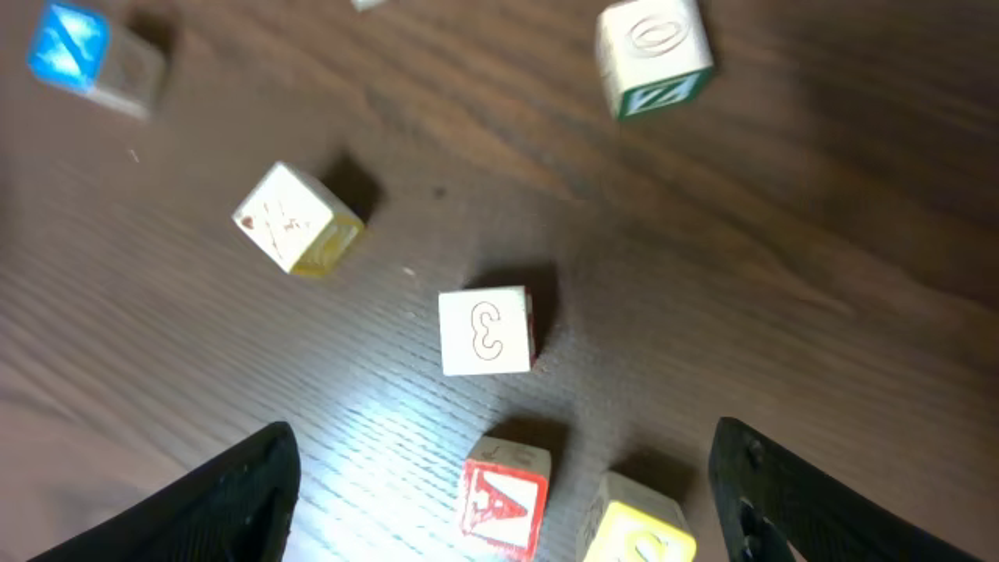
**Question:** Does the whitish block near (x=487, y=341) fit in 4.5 centimetres of space side to side? Answer yes or no.
**Answer:** yes

**Question:** How far back from the lens is the whitish block near (x=487, y=341), in centimetres?
**Answer:** 17.3

